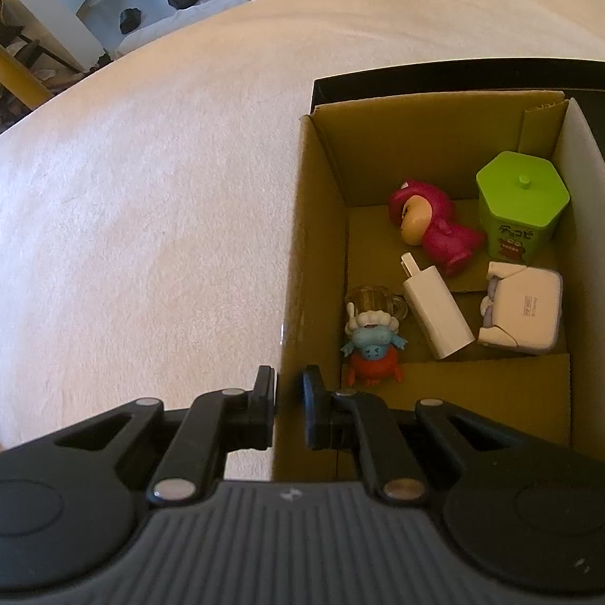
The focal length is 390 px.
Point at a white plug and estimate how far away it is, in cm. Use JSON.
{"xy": [437, 312], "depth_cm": 19.5}
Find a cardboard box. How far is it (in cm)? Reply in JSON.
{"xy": [586, 395], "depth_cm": 15.2}
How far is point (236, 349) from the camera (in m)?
0.27
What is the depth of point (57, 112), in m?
0.53
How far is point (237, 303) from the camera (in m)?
0.28
